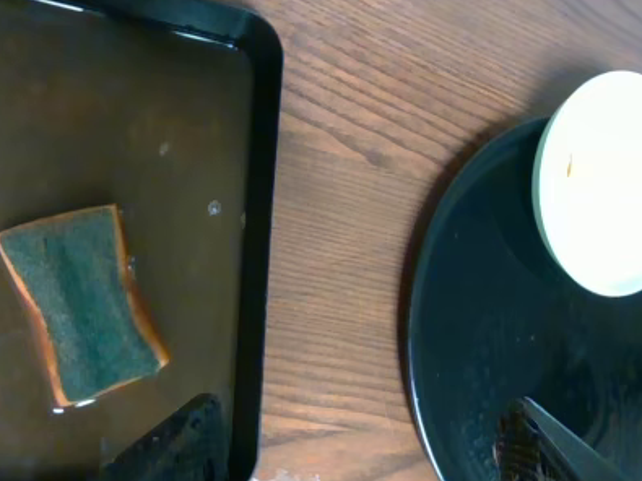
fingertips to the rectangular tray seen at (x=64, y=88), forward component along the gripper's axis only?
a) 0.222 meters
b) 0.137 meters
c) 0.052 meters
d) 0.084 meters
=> a)
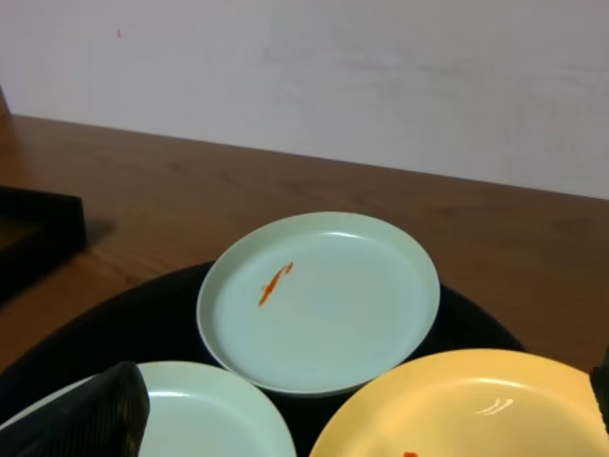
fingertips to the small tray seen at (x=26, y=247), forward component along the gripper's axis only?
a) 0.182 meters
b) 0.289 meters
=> b)
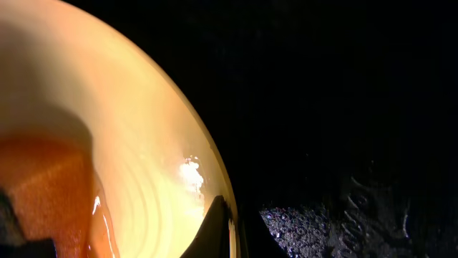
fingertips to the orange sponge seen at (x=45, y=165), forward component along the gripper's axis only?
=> 0.020 meters
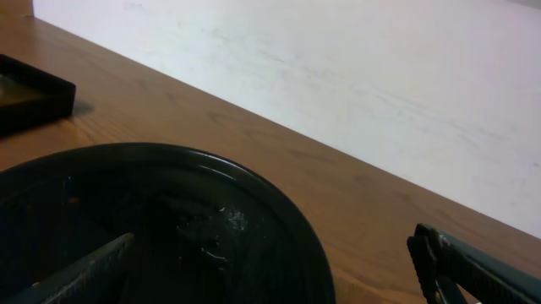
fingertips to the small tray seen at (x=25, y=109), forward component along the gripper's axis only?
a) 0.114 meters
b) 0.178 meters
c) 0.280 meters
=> c)
